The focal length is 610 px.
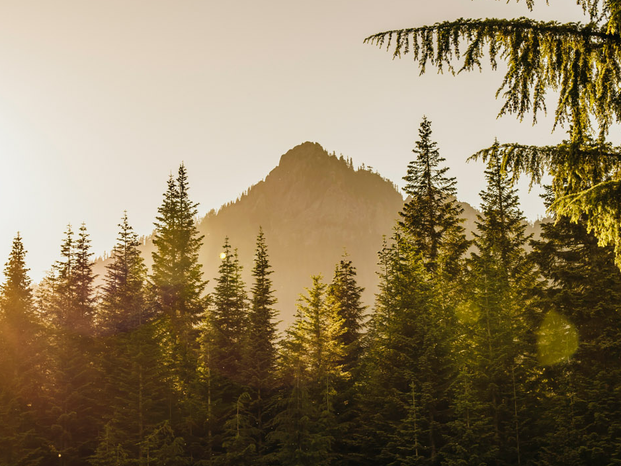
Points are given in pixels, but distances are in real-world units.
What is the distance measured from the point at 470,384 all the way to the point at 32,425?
72.2 ft

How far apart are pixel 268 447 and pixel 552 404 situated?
13.0 m

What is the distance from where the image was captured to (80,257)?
35.8 meters

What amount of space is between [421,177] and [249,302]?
506 inches

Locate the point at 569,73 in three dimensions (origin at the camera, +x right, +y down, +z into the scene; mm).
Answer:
(2861, -1734, 6745)

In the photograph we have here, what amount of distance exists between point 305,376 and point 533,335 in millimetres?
10721

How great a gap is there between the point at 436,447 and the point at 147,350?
1495 centimetres

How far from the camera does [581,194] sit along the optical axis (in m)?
5.77

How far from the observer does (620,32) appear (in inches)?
215

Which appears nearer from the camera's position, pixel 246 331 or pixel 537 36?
pixel 537 36

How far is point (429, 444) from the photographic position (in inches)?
989

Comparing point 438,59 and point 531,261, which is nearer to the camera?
point 438,59

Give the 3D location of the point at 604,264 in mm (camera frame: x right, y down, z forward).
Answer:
(11930, 1297, 23887)

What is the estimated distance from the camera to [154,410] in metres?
30.3

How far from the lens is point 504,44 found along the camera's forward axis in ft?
22.6

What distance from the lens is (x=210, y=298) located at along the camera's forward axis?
32402 mm

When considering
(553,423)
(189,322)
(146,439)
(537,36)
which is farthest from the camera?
(189,322)

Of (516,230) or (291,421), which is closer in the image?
(291,421)

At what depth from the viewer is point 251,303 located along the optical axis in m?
31.1

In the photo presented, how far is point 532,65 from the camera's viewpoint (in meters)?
6.85

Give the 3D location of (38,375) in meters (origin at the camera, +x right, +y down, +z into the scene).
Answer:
(-14.06, 7.58, 32.87)

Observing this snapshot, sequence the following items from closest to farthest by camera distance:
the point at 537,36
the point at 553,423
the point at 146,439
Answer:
1. the point at 537,36
2. the point at 553,423
3. the point at 146,439

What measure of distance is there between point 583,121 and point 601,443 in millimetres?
18714
